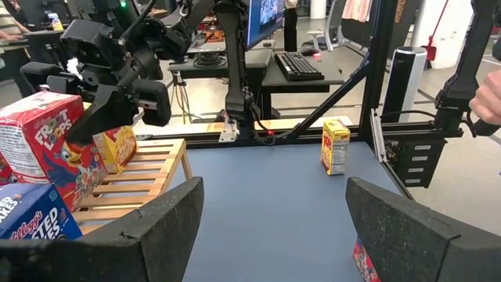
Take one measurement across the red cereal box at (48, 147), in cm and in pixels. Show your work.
Actual span ≈ 12.7 cm
Edge pixels: (30, 96), (70, 210)
Span in pixels = √((70 - 30)² + (210 - 96)²) = 121 px
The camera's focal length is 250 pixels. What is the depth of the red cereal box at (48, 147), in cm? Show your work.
Distance = focal length × actual span / span in pixels = 250 × 12.7 / 121 = 26.2 cm
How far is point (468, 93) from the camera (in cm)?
67.2
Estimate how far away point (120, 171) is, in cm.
41.2
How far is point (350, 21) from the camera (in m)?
5.045
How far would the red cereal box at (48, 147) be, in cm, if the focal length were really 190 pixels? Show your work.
Distance = focal length × actual span / span in pixels = 190 × 12.7 / 121 = 19.9 cm
